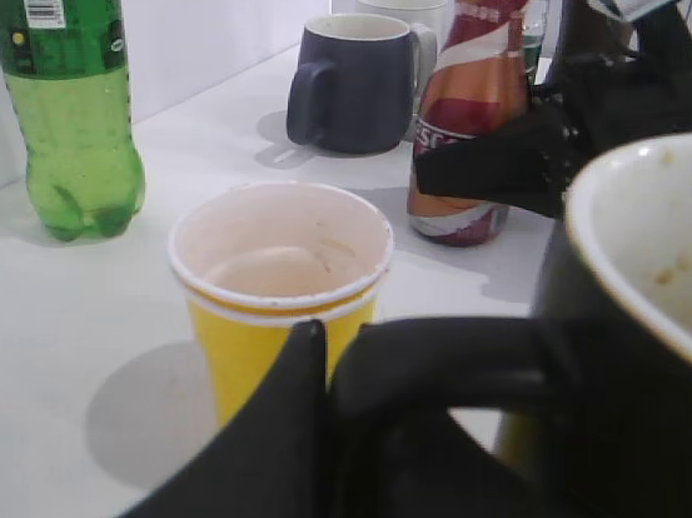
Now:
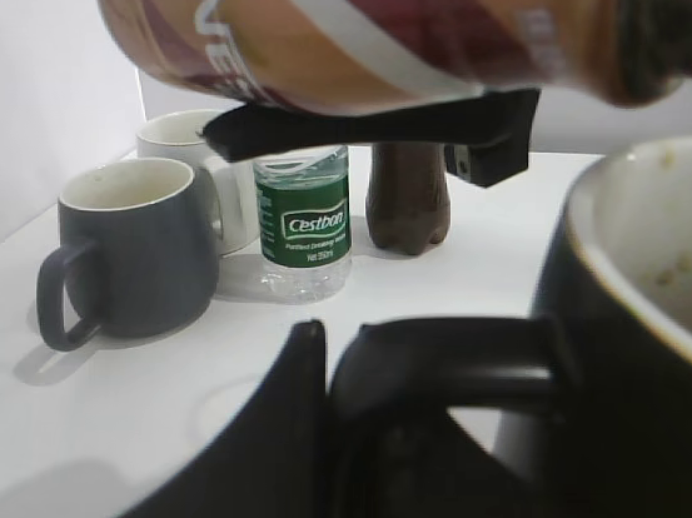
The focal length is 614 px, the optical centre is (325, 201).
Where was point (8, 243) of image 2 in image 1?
[232, 81]
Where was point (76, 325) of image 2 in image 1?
[310, 128]
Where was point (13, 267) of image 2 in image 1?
[239, 96]
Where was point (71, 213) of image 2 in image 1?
[315, 38]
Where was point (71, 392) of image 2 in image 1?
[299, 176]
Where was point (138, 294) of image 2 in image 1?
[354, 115]
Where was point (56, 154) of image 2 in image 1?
[270, 19]
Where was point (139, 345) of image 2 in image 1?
[345, 159]
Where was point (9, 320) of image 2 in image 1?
[243, 128]
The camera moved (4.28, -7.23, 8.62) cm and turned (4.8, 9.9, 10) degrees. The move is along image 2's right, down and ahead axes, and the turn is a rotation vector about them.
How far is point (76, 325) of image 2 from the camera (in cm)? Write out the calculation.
Same point in image 1: (310, 128)
Lens distortion: small
Corrected for the turn = (310, 128) rotated by (-4.8, -9.9, -10) degrees = (195, 192)
Parallax in y = 192 - 325 = -133 px
Pixels from centre = 192 - 201 = -9 px
Depth = (focal length * move down - pixels from centre * move ahead) / parallax = (614 * (-7.23) - (-9) * 8.62) / (-133) = (-4439.22 - (-77.58)) / (-133) = -4361.64 / (-133) = 32.8 cm
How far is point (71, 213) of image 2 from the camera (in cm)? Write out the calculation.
Same point in image 1: (315, 38)
Lens distortion: small
Corrected for the turn = (315, 38) rotated by (-4.8, -9.9, -10) degrees = (185, 102)
Parallax in x = 185 - 71 = 114 px
Pixels from centre = 185 - 325 = -140 px
Depth = (focal length * move right - pixels from centre * move ahead) / parallax = (614 * 4.28 - (-140) * 8.62) / 114 = (2627.92 - (-1206.8)) / 114 = 3834.72 / 114 = 33.6 cm
